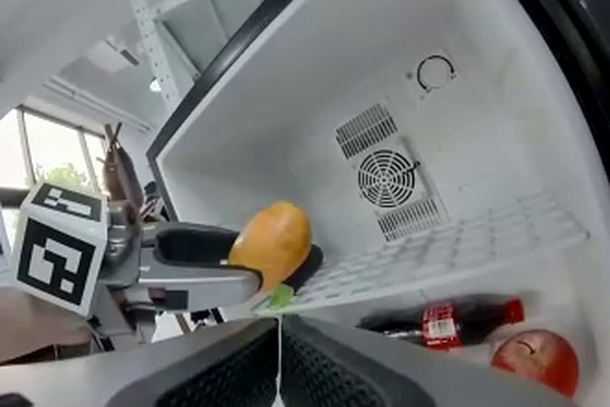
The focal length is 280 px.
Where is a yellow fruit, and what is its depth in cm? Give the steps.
Position in the image: (272, 245)
Endpoints: (247, 223), (302, 264)
Size in the image = √((302 - 247)² + (264 - 223)²) = 69 px
True size ≈ 6.0 cm
Distance = focal length × true size / size in the image = 280 × 6.0 / 69 = 24.3 cm
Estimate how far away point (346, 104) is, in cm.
38.9
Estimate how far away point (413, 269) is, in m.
0.238
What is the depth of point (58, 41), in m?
1.385
